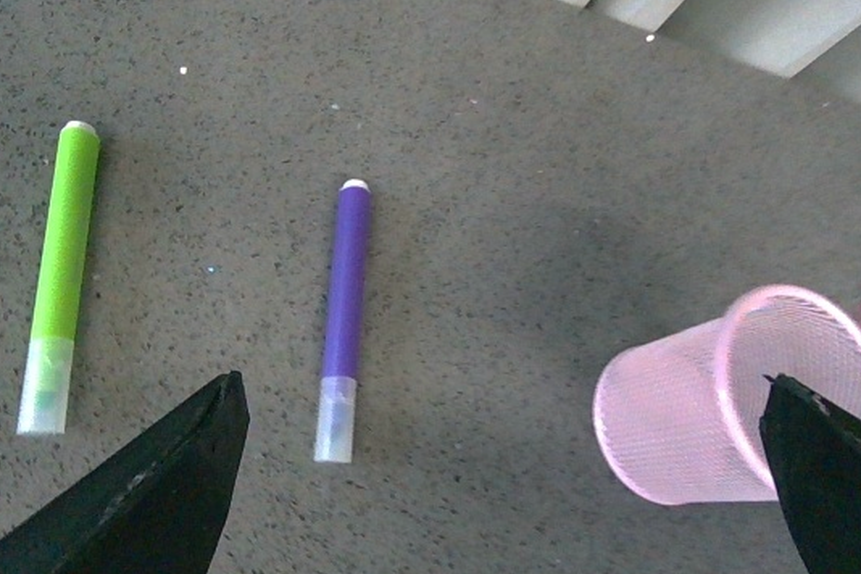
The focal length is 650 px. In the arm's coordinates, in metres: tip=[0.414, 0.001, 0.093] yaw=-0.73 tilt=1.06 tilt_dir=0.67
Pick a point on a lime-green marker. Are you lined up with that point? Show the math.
Lime-green marker: at (49, 360)
Spot straight below the gripper: (311, 534)
Error right in the image ≈ -0.108 m
Error up in the image ≈ 0.053 m
Image right, in the arm's axes = (cos(yaw), sin(yaw)) = (cos(-0.73), sin(-0.73)) = (0.745, -0.667)
Image up, in the arm's axes = (-sin(yaw), cos(yaw)) = (0.667, 0.745)
Move = error right × image right + error up × image up = -0.108 × (0.745, -0.667) + 0.053 × (0.667, 0.745) = (-0.045, 0.112) m
New position = tip + move = (0.414, 0.001) + (-0.045, 0.112) = (0.369, 0.113) m
Length of the move = √((-0.045)² + 0.112²) = 0.121 m
Lined up (within 0.02 m)? 0.121 ≥ 0.02, so no
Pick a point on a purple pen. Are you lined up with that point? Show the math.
Purple pen: at (339, 370)
Spot straight below the gripper: (311, 534)
Error right in the image ≈ 0.003 m
Error up in the image ≈ 0.064 m
Image right, in the arm's axes = (cos(yaw), sin(yaw)) = (cos(-0.73), sin(-0.73)) = (0.745, -0.667)
Image up, in the arm's axes = (-sin(yaw), cos(yaw)) = (0.667, 0.745)
Move = error right × image right + error up × image up = 0.003 × (0.745, -0.667) + 0.064 × (0.667, 0.745) = (0.045, 0.046) m
New position = tip + move = (0.414, 0.001) + (0.045, 0.046) = (0.459, 0.047) m
Length of the move = √(0.045² + 0.046²) = 0.064 m
Lined up (within 0.02 m)? 0.064 ≥ 0.02, so no
